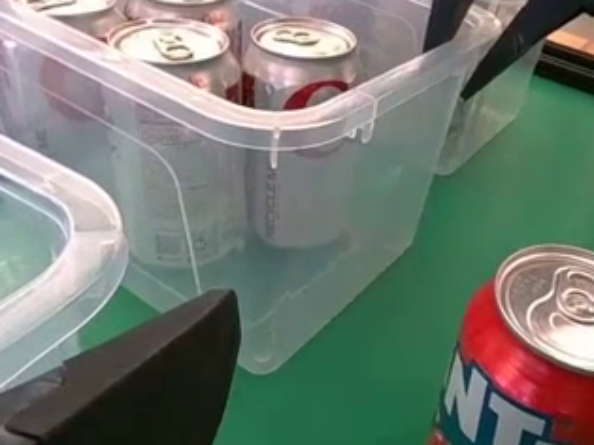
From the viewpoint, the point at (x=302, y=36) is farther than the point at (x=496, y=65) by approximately 41 mm.
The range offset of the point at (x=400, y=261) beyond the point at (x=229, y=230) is 121 mm.
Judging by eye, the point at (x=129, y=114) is 243 mm from the camera.
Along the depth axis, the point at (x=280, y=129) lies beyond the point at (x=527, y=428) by 28 mm.
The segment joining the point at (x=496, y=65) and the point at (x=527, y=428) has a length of 170 mm.
